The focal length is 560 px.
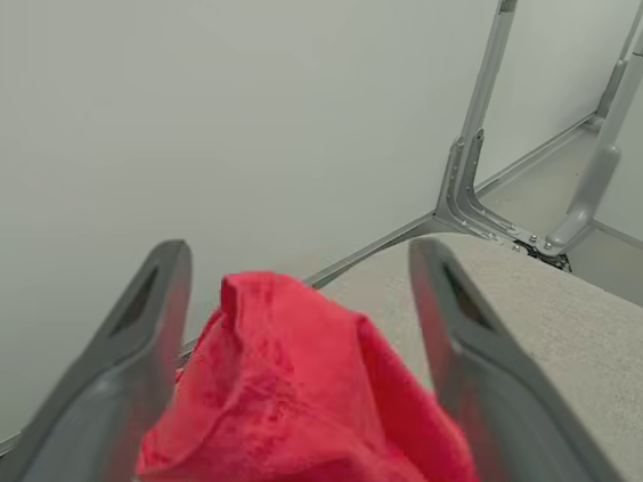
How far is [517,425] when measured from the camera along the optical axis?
68 mm

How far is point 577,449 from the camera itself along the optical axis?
65mm

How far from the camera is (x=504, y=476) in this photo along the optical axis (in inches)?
2.61

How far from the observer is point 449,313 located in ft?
0.27

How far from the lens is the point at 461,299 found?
0.09m

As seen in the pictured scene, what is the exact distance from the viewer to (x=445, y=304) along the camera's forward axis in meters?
0.09

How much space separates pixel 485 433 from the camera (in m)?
0.07

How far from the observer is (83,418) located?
0.223ft

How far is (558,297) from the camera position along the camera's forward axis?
45.9 cm
